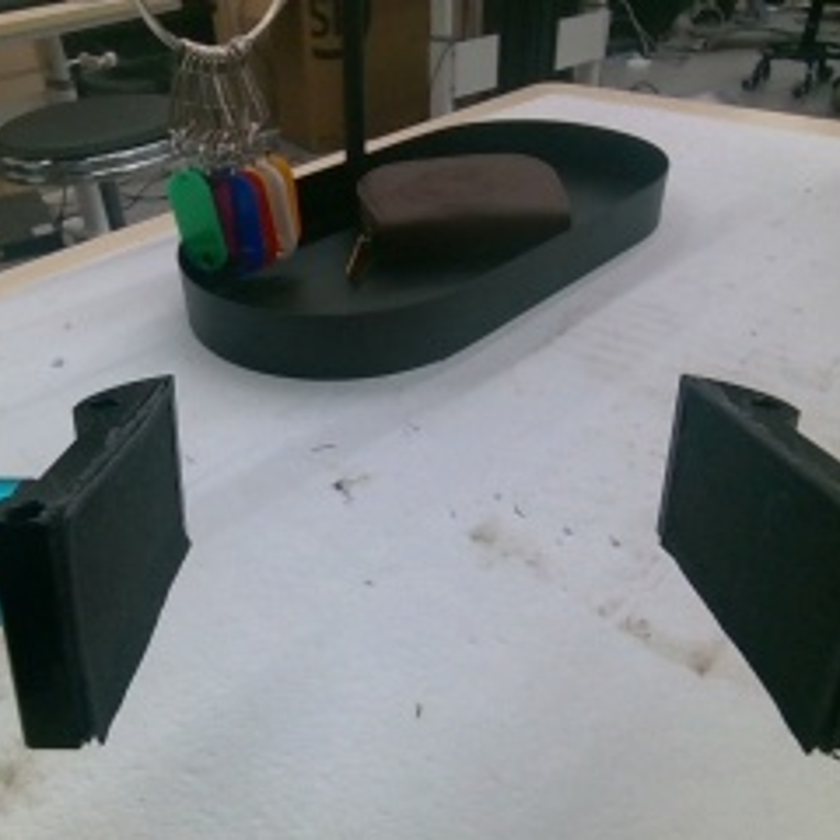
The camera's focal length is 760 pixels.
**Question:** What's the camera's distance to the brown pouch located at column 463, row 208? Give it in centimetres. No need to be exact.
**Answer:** The depth is 38 centimetres.

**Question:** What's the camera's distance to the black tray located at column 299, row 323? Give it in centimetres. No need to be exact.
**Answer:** The depth is 30 centimetres.

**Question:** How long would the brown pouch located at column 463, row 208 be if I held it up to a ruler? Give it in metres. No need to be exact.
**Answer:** 0.11 metres or so.

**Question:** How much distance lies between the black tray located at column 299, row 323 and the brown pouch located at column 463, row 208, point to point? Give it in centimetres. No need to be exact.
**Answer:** 13 centimetres

